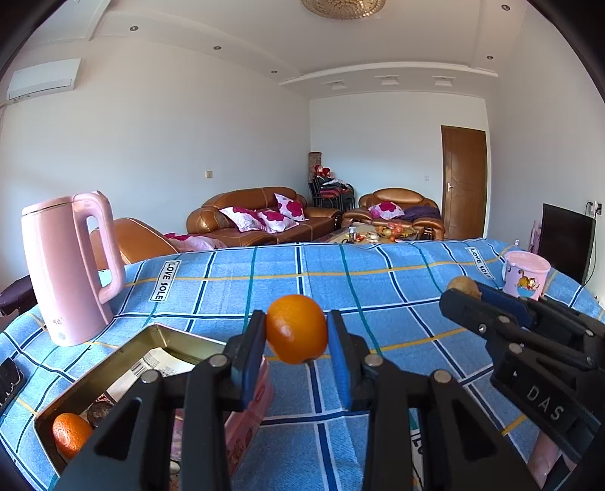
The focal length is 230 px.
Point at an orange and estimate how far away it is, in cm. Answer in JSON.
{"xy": [297, 329], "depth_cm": 11.0}
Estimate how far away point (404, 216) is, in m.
3.076
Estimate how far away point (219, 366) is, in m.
0.074
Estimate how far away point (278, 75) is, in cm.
294.2
